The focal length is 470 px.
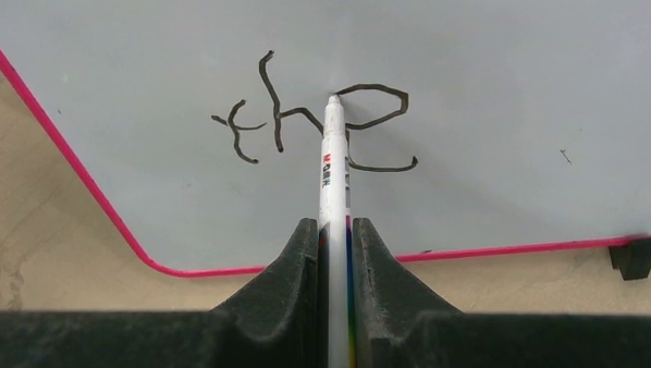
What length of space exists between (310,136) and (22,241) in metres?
0.253

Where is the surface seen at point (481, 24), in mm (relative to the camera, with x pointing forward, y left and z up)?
(173, -58, 59)

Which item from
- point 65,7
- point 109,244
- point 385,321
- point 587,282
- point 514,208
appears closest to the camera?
point 385,321

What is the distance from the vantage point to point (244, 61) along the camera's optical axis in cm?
19.1

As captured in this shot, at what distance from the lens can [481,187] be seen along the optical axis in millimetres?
230

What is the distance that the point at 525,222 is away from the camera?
0.797 ft

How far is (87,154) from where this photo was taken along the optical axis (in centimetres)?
23.1

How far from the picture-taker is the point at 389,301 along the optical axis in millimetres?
83

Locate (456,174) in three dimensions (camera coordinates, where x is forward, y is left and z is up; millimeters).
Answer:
(225, -63, 4)

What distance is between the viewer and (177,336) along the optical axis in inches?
1.32

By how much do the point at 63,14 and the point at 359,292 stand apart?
16.6cm

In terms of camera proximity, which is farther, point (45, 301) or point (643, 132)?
point (45, 301)

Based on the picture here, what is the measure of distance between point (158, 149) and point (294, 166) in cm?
6.5

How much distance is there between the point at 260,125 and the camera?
0.699 feet

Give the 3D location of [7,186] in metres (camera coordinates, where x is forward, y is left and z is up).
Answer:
(0.353, 0.234, -0.002)

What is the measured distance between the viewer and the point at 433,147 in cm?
21.5

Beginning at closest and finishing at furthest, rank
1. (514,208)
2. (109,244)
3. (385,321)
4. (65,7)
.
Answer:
1. (385,321)
2. (65,7)
3. (514,208)
4. (109,244)

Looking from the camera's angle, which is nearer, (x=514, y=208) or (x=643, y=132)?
(x=643, y=132)

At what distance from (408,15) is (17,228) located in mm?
319

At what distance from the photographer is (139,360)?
0.107ft

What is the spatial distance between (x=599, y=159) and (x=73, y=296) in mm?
333

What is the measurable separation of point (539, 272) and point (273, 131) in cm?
18.3
